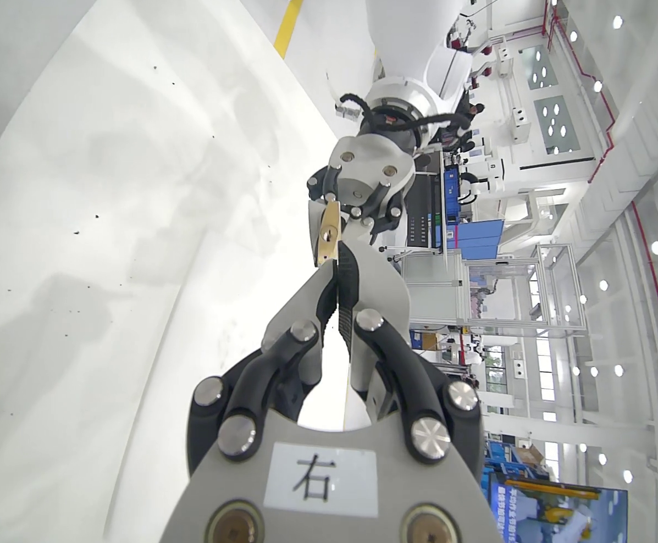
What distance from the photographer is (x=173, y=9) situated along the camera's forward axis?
0.254m

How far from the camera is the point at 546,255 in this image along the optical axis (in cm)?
305.3

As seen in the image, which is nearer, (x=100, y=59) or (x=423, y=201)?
(x=100, y=59)

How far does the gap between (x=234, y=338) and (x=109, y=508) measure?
18.4cm

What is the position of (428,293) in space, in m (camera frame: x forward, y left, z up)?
(3.281, -1.269, -0.266)

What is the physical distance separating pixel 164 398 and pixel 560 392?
6.941 meters

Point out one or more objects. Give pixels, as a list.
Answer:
- padlock [330, 230]

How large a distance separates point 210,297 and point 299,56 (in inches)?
88.93

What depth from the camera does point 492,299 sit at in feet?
10.501

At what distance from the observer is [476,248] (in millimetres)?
7251

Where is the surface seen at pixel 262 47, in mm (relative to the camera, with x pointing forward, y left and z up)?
(378, 104, 356)

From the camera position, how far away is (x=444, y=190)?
3034 millimetres

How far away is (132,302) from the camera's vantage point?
0.227 metres

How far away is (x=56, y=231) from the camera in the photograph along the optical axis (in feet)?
0.594

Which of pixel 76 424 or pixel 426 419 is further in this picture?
pixel 76 424

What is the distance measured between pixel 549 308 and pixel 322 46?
3.483 m

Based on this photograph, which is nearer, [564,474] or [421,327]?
[421,327]

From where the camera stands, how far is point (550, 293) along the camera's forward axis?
2962 millimetres
